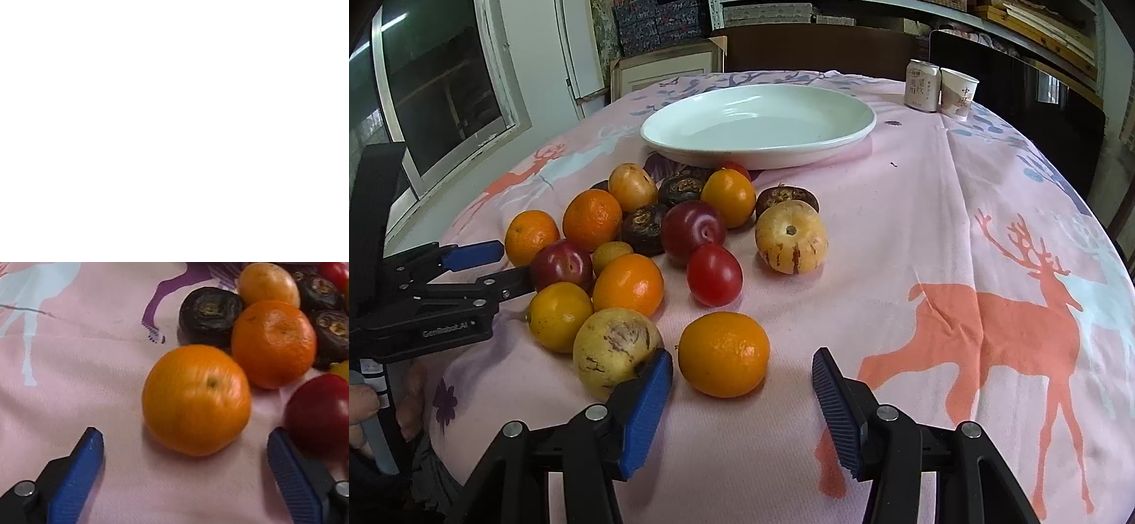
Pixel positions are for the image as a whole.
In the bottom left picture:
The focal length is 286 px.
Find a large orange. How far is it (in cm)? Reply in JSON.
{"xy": [195, 401], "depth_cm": 10.3}
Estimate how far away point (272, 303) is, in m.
0.137
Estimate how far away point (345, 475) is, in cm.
11.2
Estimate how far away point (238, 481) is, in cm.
11.6
